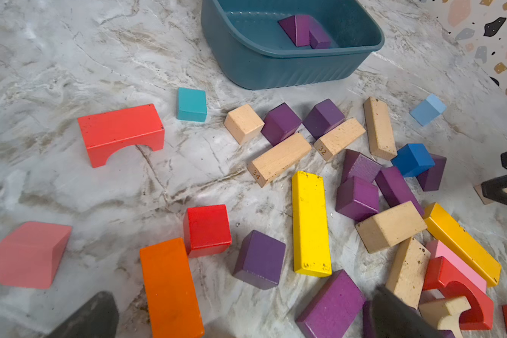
### Which side of the purple bar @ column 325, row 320, left or right, should a spoon go if it must sit between the purple bar and the bright blue wooden cube @ column 191, row 98 in the picture?
Left

### If the image were flipped horizontally, which would be further left, the orange block @ column 176, row 321 or the purple bar?
The purple bar

### Left or right: which direction should I push the orange block @ column 176, row 321 to widen its gap from the photo's centre line?
Left

